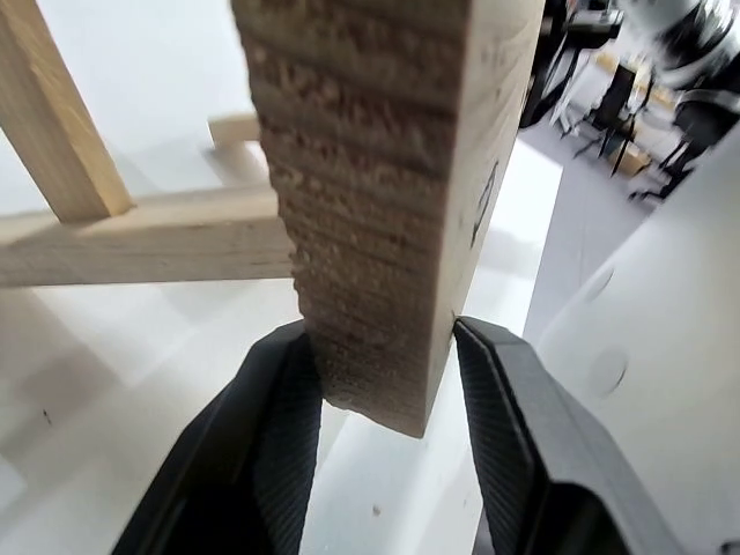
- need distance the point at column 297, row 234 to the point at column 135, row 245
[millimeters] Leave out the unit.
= 75
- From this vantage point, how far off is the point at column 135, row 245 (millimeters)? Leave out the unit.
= 106
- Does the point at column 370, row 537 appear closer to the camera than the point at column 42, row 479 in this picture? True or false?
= false
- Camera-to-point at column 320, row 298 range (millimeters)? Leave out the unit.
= 69
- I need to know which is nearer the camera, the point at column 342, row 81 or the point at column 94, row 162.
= point at column 342, row 81
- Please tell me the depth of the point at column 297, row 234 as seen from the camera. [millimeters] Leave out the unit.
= 61
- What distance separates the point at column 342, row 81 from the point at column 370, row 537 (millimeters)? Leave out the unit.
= 188
